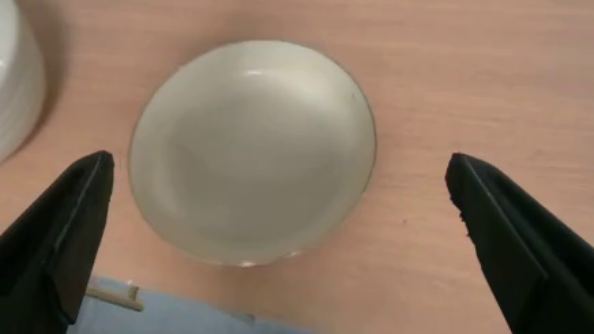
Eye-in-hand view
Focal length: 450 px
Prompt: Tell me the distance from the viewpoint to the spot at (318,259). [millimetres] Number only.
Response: 253

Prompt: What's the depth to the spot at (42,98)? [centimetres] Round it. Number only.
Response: 28

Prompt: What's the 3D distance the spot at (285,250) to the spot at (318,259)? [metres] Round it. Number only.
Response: 0.03

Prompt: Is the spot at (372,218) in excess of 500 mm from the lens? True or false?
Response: False.

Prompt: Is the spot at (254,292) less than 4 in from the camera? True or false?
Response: False.

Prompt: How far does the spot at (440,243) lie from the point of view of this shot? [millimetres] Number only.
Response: 249

